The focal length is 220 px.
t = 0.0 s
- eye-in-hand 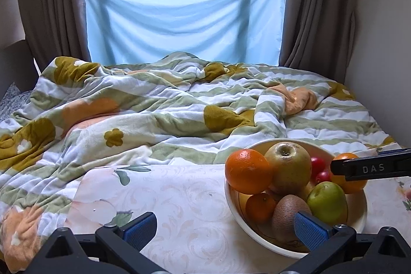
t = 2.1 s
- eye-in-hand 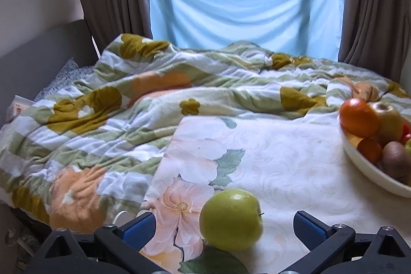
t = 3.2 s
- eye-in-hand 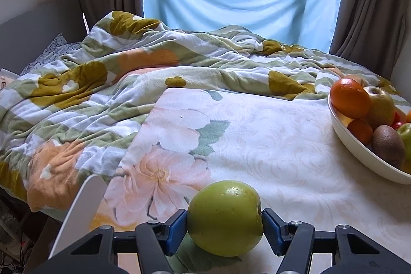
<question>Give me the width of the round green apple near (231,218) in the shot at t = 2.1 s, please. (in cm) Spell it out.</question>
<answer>Five centimetres.</answer>
